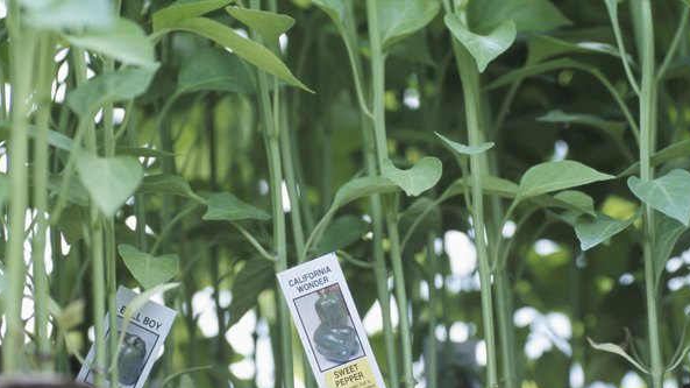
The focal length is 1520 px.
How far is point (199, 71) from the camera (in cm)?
77.5
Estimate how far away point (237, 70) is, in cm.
77.8
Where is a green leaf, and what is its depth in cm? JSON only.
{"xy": [240, 48], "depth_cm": 67.4}
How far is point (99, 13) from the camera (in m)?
0.542
